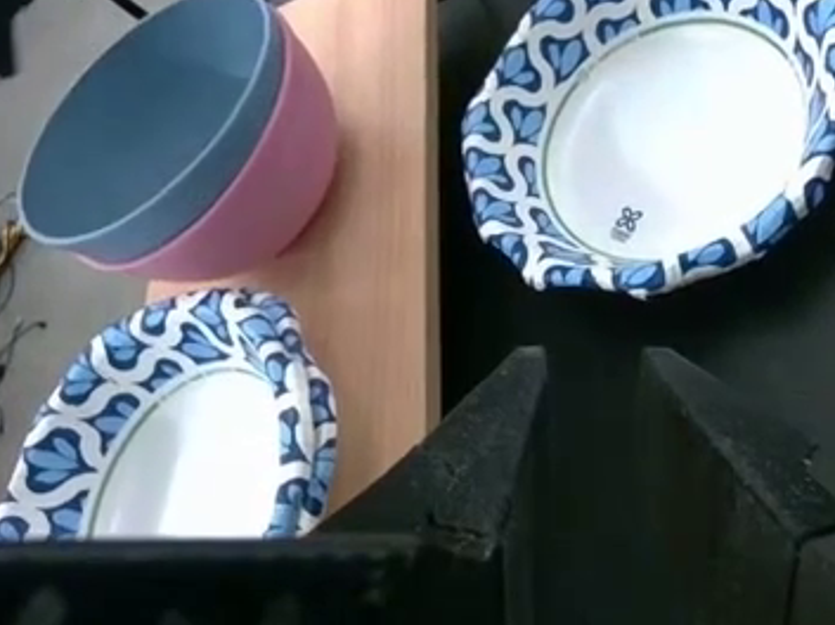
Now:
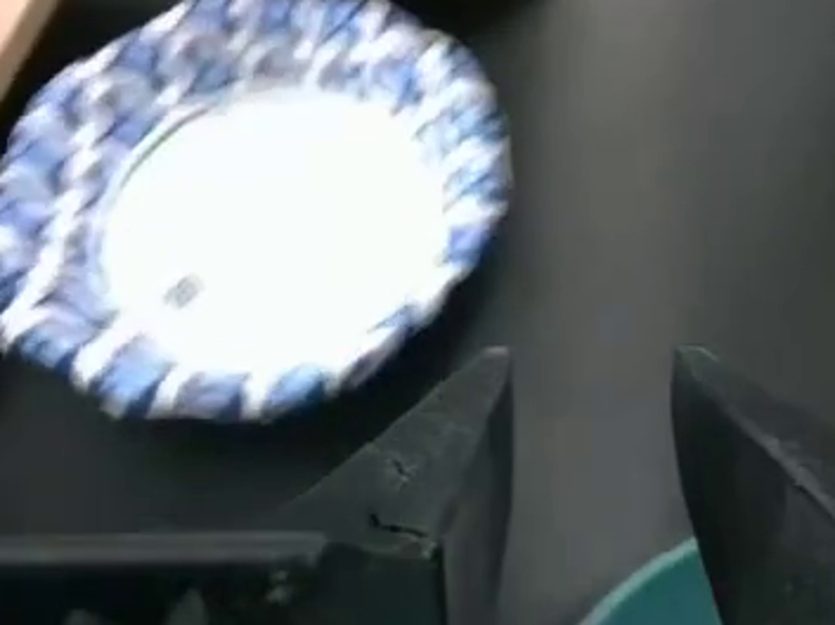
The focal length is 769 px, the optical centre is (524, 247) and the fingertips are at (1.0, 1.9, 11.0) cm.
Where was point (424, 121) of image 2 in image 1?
out of view
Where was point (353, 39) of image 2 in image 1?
out of view
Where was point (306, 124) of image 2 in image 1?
[656, 55]
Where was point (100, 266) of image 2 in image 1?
[562, 223]
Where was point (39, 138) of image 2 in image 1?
[481, 152]
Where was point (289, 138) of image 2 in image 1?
[648, 74]
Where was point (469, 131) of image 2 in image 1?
out of view
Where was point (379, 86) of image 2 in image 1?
out of view
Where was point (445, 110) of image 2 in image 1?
out of view
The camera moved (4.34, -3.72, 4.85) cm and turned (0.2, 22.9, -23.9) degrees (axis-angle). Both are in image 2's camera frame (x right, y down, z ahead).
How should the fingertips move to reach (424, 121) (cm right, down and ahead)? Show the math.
Match in image 1: out of view, so can't triangulate
Estimated depth ≈ 31.3 cm
Right of the camera = (x - centre x) × depth / focal length = (424 - 524) × 31.3 / 769 = -4.1 cm
Down from the camera = (y - centre y) × depth / focal length = (121 - 247) × 31.3 / 769 = -5.1 cm
From the fingertips = (right, down, depth) - fingertips = (-4.1, -5.1, 31.3) - (1.0, 1.9, 11.0) = (-5.1, -7.0, 20.3) cm
Between the fingers? no
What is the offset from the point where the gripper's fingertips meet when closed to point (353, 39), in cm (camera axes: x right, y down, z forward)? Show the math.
Match in image 1: out of view, so can't triangulate
Estimated depth ≈ 32.0 cm
Right of the camera = (x - centre x) × depth / focal length = (353 - 524) × 32.0 / 769 = -7.1 cm
Down from the camera = (y - centre y) × depth / focal length = (39 - 247) × 32.0 / 769 = -8.7 cm
From the fingertips = (right, down, depth) - fingertips = (-7.1, -8.7, 32.0) - (1.0, 1.9, 11.0) = (-8.1, -10.6, 21.0) cm
Between the fingers? no
